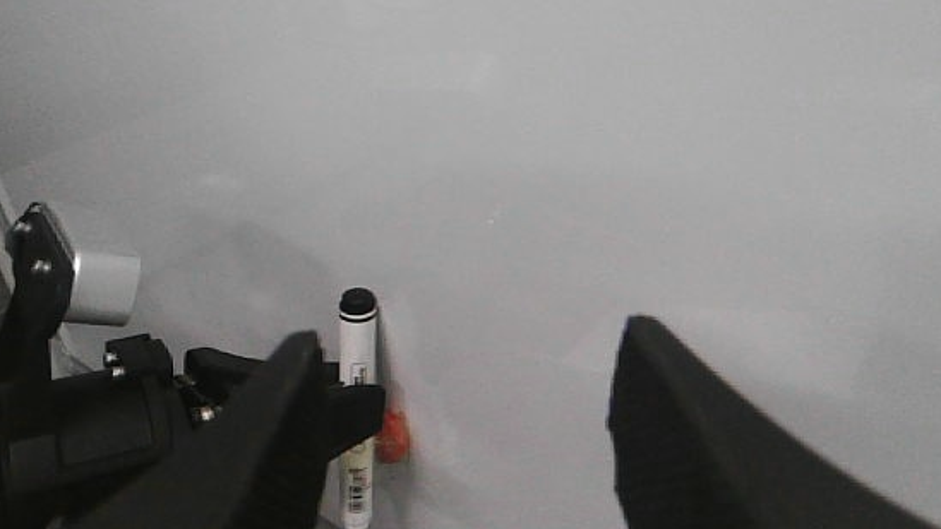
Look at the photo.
1. How far is the whiteboard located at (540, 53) from where the fingertips are?
About 135 millimetres.
2. By how much, and which way, is the marker off to the side of the gripper?
Left 45 millimetres.
3. How far does the camera sit from the marker?
About 342 millimetres.
